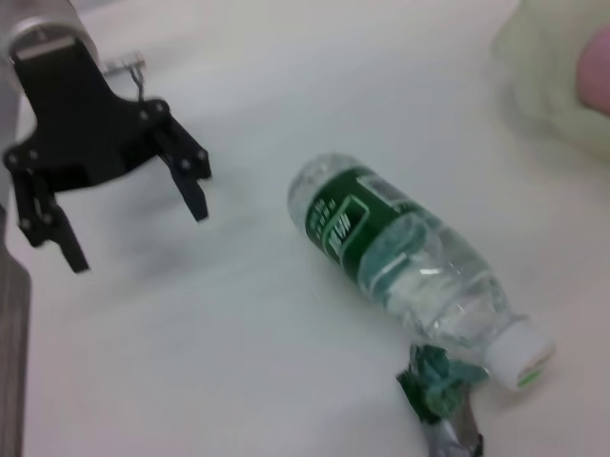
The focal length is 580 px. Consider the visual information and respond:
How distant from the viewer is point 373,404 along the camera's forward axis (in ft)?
1.01

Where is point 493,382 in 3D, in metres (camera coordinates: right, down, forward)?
(0.095, 0.079, 0.303)

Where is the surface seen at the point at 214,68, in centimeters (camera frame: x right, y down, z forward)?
(-9.5, -15.9, 56.8)

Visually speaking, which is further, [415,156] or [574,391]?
[415,156]

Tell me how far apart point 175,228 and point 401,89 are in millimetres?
219

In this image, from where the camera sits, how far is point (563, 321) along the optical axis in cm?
31.7

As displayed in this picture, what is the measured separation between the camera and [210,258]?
1.323ft

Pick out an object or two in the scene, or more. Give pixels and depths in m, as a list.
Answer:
- bottle (400,258): 0.299 m

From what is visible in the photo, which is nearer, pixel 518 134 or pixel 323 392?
pixel 323 392

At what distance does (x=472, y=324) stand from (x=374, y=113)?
23.9 centimetres

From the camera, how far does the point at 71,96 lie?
13.18 inches

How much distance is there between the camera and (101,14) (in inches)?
27.72

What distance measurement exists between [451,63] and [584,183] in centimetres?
17.1

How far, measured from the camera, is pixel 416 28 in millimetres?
540

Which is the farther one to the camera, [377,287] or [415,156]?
[415,156]

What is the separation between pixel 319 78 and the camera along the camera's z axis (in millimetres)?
520

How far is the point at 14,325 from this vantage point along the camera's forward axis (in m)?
0.40

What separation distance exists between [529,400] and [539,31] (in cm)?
27.5
